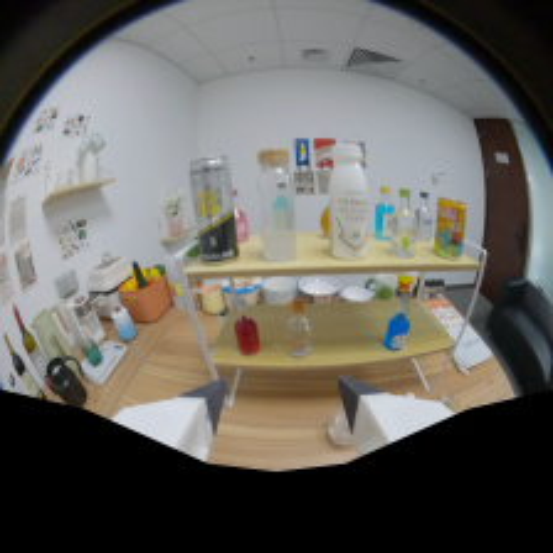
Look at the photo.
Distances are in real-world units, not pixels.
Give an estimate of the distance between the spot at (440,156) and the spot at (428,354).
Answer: approximately 97.7 in
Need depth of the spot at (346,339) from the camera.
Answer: approximately 14.7 in
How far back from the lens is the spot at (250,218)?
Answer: approximately 81.2 in
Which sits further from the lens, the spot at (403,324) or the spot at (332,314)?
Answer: the spot at (332,314)
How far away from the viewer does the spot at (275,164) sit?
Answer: approximately 9.1 in
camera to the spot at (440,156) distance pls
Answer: approximately 60.6 in
